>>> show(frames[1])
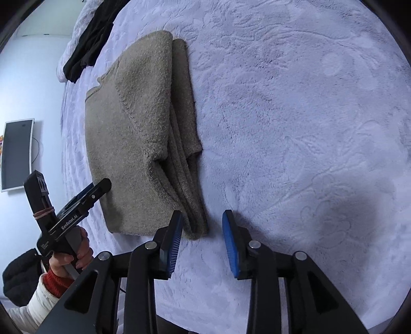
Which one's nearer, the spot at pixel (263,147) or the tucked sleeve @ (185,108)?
The spot at pixel (263,147).
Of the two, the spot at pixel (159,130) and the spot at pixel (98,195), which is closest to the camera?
The spot at pixel (159,130).
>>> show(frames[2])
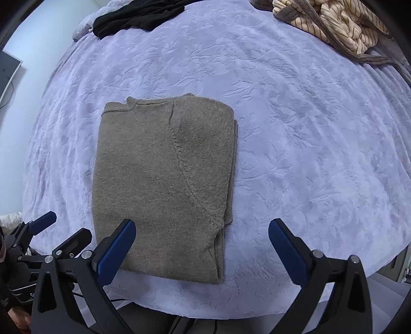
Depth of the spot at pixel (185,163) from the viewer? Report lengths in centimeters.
18.5 cm.
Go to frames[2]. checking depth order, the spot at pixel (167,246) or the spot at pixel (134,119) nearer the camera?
The spot at pixel (167,246).
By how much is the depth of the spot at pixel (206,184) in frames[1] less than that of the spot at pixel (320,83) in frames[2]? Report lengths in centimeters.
6.0 cm.
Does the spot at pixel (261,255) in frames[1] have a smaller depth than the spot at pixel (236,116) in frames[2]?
Yes.
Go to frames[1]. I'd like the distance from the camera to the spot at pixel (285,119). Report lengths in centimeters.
9.4 cm.
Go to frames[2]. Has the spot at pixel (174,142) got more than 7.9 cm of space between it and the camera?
Yes.
